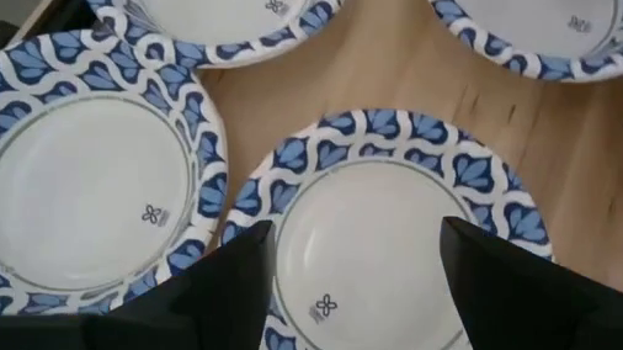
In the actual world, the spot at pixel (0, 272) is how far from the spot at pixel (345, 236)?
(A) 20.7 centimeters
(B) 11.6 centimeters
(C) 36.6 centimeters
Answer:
(A) 20.7 centimeters
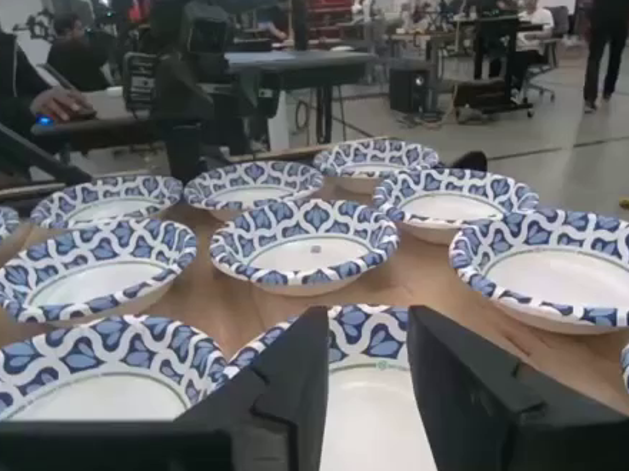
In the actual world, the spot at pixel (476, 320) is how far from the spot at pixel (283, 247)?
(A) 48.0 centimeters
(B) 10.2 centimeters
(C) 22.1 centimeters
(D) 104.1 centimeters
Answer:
(C) 22.1 centimeters
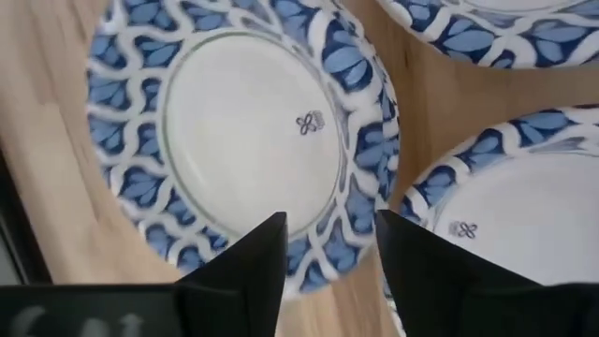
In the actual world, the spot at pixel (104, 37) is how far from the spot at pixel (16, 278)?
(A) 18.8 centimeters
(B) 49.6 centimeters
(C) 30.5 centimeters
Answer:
(C) 30.5 centimeters
